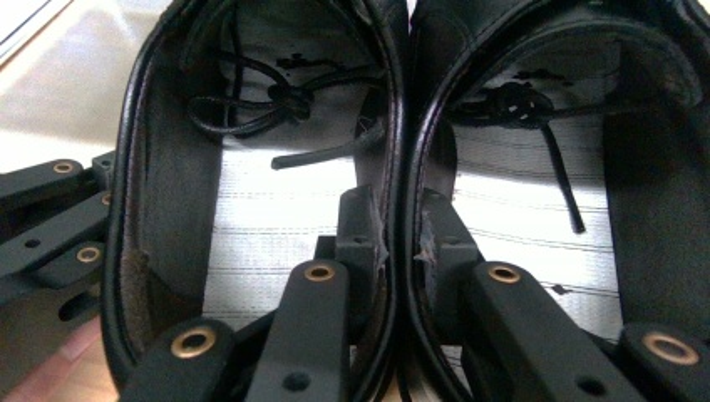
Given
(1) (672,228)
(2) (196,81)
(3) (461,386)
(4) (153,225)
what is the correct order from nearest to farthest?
(3) (461,386) < (4) (153,225) < (1) (672,228) < (2) (196,81)

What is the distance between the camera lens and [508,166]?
189 millimetres

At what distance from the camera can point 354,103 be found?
0.20 meters

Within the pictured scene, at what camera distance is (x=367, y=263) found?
8.0 cm

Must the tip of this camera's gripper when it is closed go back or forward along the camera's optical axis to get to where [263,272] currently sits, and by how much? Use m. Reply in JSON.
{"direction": "forward", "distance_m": 0.053}

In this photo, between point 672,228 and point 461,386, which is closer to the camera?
point 461,386

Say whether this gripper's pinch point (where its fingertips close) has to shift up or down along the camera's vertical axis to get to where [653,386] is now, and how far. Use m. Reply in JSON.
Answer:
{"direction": "down", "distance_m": 0.019}

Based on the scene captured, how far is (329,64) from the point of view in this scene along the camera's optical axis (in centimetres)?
20.5

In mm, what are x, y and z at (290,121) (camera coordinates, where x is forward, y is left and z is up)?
(196, 34, 43)

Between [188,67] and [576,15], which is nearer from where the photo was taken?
[576,15]

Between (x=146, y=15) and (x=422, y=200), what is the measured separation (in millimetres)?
309

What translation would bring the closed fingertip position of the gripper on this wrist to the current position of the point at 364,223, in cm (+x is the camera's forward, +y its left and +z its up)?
(-2.4, 0.6, 0.3)

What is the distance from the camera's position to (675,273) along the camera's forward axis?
0.12 metres

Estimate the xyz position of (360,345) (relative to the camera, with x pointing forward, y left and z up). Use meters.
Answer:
(0.078, -0.002, -0.031)

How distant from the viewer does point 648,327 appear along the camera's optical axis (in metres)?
0.06

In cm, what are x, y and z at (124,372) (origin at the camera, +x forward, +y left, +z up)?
(7.4, 4.7, -3.5)

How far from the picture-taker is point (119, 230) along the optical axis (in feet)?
0.29

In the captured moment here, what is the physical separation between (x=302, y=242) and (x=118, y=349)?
0.10 metres

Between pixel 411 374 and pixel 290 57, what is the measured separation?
180mm

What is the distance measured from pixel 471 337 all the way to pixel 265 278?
11.0 cm

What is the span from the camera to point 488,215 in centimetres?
17.9

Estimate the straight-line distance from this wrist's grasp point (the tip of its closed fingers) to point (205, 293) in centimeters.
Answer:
9.4

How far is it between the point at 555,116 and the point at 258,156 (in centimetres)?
14.9

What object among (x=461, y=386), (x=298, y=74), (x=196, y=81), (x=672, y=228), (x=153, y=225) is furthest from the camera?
(x=298, y=74)

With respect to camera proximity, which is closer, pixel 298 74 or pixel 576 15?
pixel 576 15

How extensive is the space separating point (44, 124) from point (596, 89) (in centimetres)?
32.8

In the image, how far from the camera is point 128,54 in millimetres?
269
